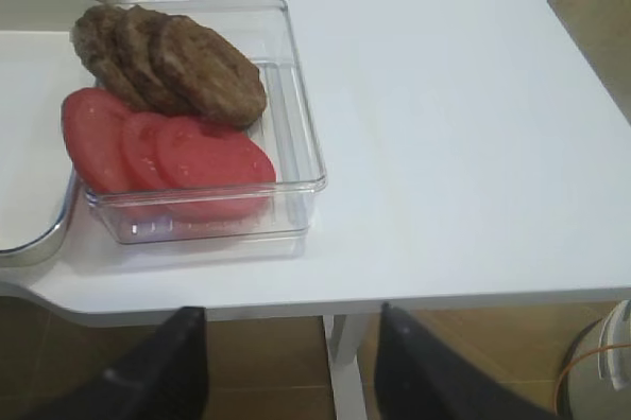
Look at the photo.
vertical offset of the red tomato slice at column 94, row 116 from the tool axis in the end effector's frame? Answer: 3.0cm up.
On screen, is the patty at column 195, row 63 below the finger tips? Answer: No.
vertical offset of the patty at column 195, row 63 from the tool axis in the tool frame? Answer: 5.5cm up.
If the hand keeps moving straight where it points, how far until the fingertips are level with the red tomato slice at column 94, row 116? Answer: 20.2cm.
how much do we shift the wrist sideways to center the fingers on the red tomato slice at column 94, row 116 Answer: 11.2cm to the left.
